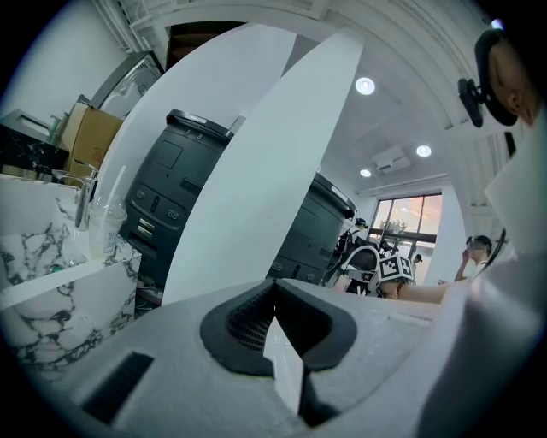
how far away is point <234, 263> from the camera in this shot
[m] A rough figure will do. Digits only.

0.27

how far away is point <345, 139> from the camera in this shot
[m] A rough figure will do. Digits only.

4.42

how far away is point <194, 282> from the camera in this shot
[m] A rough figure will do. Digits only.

0.26

